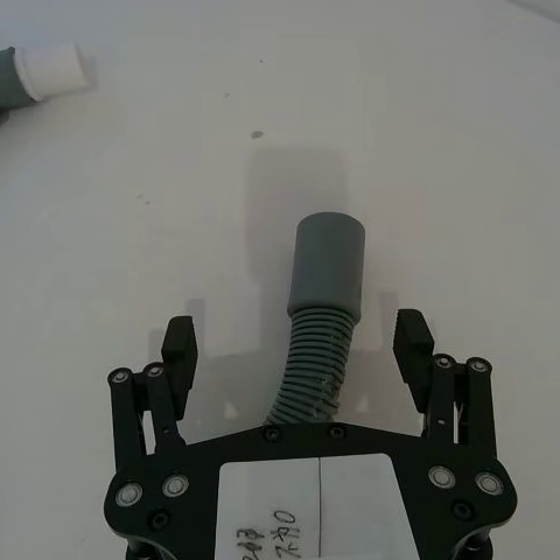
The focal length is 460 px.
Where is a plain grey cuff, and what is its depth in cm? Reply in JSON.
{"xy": [328, 267], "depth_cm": 15.1}
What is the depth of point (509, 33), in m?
0.221
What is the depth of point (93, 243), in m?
0.186
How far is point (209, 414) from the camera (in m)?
0.163
